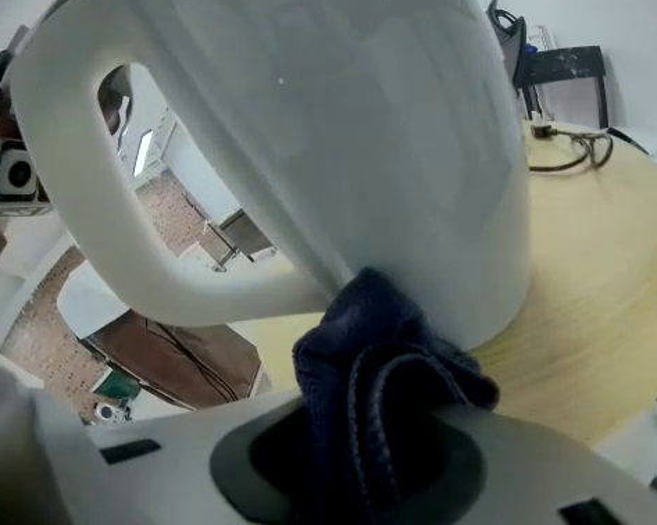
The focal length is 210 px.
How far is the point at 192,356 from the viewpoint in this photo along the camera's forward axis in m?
0.790

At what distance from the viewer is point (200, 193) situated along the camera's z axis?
4.080 m

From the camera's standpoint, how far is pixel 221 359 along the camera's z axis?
2.880ft

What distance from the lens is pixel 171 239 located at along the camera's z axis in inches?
152.57

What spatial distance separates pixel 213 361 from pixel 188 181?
452.2 centimetres

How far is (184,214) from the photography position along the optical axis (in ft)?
13.449

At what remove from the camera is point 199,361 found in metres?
0.803

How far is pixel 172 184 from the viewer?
3.951 m

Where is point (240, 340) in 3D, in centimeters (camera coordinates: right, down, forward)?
(-45.3, 39.4, 99.4)

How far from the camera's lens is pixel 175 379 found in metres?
0.744

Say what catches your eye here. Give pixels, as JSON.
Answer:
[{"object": "bunched dark blue cloth", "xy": [382, 377]}]

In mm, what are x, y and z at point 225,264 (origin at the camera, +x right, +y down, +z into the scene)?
(-2358, 29, 4590)
